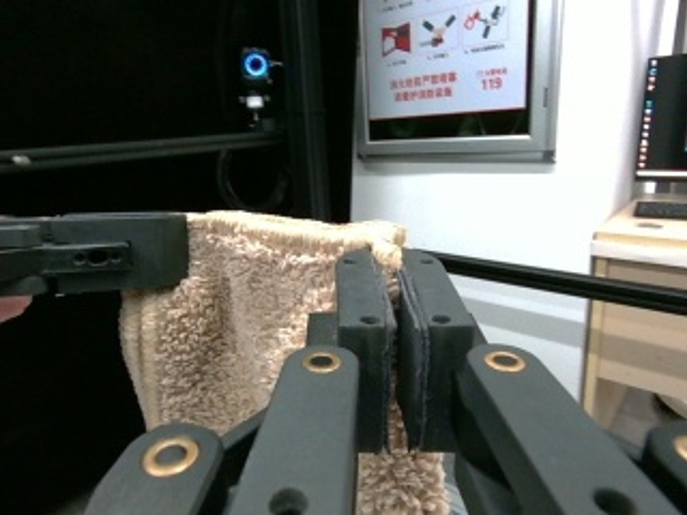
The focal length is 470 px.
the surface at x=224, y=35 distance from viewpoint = 1.26 m
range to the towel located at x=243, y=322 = 0.15 m
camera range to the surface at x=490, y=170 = 1.30 m
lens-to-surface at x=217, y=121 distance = 1.29 m
